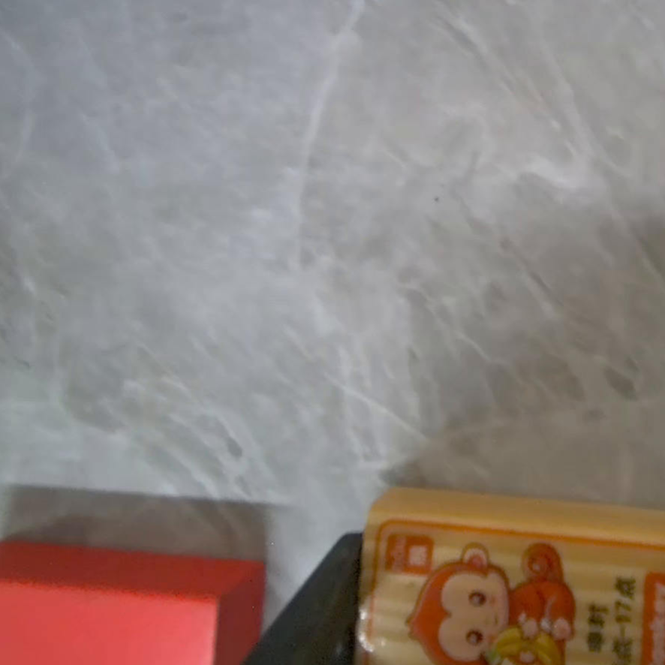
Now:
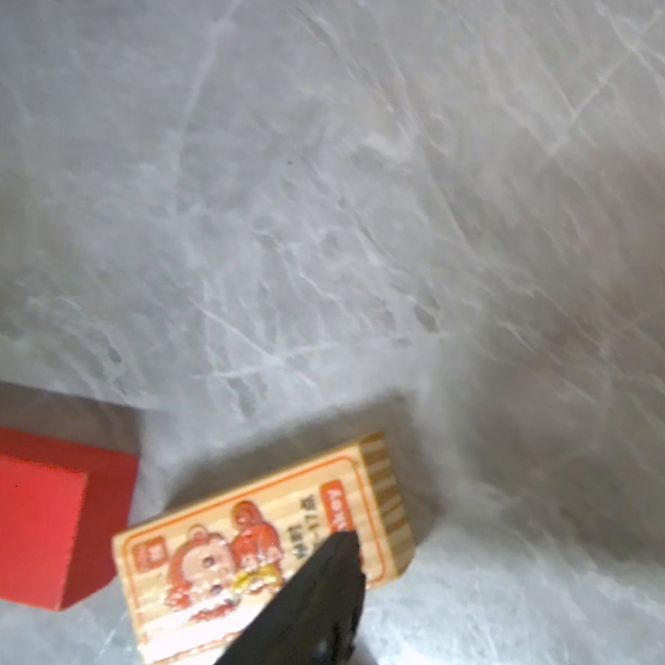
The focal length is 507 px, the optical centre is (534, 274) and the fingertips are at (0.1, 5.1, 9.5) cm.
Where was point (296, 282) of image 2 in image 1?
[455, 345]
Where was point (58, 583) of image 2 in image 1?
out of view
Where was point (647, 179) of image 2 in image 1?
out of view
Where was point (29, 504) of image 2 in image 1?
[149, 648]
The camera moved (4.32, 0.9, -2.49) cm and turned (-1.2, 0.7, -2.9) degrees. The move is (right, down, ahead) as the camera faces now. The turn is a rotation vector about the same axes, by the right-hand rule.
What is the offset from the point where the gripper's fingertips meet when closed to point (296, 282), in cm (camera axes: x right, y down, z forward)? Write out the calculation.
In image 1: (455, 345)
Lens distortion: small
With the camera's turn undone = (455, 345) rotated by (1.2, -0.7, 2.9) degrees = (446, 330)
Parallax in x = 446 - 296 = 150 px
Pixels from centre = 446 - 534 = -88 px
Depth = (focal length · move right - pixels from centre · move ahead) / parallax = (507 · 4.32 - (-88) · (-2.49)) / 150 = (2190.24 - 219.12) / 150 = 1971.12 / 150 = 13.1 cm
Right of the camera = (x - centre x) · depth / focal length = (296 - 534) · 13.1 / 507 = -6.1 cm
Down from the camera = (y - centre y) · depth / focal length = (282 - 274) · 13.1 / 507 = 0.2 cm
From the fingertips = (right, down, depth) - fingertips = (-6.1, 0.2, 13.1) - (0.1, 5.1, 9.5) = (-6.2, -4.9, 3.6) cm
Between the fingers? no
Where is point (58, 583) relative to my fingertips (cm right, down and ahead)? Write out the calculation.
In image 1: out of view, so can't triangulate
Estimated depth ≈ 11.3 cm
Right of the camera ≈ -10.7 cm
Down from the camera ≈ 6.4 cm
From the fingertips = (right, down, depth) - fingertips = (-10.7, 6.4, 11.3) - (0.1, 5.1, 9.5) = (-10.8, 1.3, 1.8) cm
Between the fingers? no
